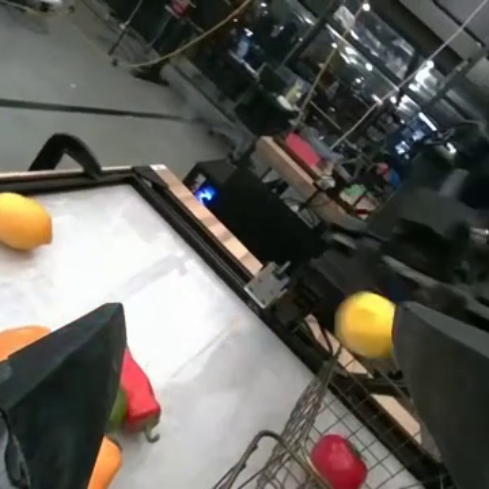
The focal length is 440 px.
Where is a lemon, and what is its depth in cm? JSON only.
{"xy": [14, 216], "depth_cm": 46.3}
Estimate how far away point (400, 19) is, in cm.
384.5
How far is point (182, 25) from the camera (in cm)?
438.9
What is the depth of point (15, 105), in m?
2.472
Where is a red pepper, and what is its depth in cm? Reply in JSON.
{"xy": [143, 408], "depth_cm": 40.6}
